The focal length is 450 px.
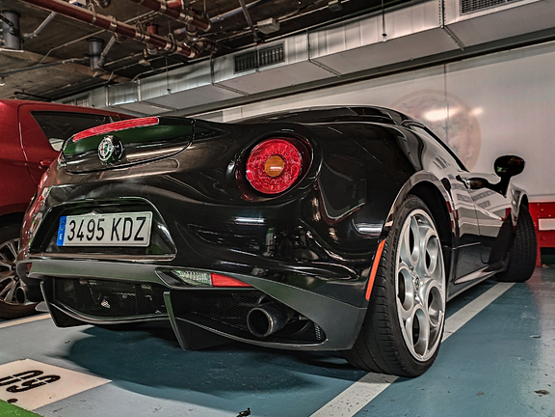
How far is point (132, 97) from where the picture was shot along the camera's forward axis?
8.91 meters

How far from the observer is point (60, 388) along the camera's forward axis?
1587 mm

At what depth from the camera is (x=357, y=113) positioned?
228 centimetres

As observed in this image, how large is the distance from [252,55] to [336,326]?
20.9 feet

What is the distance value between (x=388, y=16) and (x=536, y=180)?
281 cm

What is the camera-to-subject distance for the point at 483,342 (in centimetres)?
202

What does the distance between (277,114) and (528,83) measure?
192 inches

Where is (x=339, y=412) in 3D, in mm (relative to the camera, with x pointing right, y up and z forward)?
(183, -601, 1326)

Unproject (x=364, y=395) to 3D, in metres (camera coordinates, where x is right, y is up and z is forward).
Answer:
(0.28, -0.60, 1.45)

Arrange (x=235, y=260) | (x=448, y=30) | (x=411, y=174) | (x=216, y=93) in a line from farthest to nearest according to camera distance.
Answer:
(x=216, y=93) → (x=448, y=30) → (x=411, y=174) → (x=235, y=260)

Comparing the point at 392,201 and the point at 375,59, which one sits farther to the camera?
the point at 375,59

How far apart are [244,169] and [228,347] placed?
0.95m

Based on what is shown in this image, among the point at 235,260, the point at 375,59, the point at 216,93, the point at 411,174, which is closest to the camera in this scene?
the point at 235,260

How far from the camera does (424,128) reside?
2656mm

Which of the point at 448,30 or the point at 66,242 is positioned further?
the point at 448,30

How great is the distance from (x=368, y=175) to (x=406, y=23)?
4.80m

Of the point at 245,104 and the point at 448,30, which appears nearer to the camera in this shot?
the point at 448,30

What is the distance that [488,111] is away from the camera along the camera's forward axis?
6080 millimetres

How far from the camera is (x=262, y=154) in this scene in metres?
1.43

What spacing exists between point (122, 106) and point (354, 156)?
8.80m

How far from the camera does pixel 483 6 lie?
16.2 feet

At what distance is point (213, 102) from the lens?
9029 mm

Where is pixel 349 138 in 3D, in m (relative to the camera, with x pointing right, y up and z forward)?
(0.24, 0.23, 1.50)
